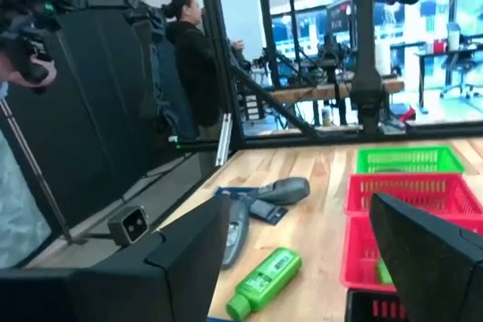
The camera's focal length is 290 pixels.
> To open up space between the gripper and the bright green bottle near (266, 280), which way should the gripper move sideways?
right
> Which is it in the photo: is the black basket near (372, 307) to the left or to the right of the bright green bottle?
right
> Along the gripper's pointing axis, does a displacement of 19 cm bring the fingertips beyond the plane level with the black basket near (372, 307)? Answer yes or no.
Yes.
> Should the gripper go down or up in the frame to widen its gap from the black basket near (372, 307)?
up
